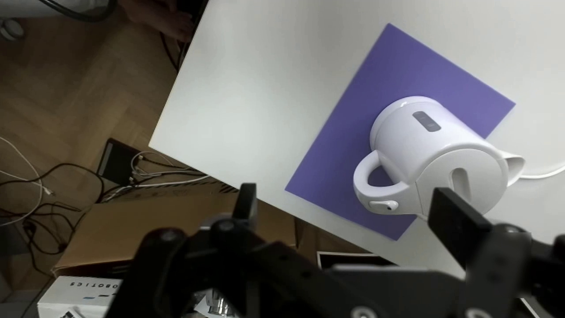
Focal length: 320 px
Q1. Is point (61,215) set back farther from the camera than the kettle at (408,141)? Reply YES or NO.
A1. YES

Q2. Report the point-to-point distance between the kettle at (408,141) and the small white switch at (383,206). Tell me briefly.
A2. Around 3.7 inches, point to point.

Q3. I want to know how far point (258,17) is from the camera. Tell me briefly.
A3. I'd say 18.9 inches.

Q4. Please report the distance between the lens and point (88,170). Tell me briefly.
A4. Close to 55.2 inches.

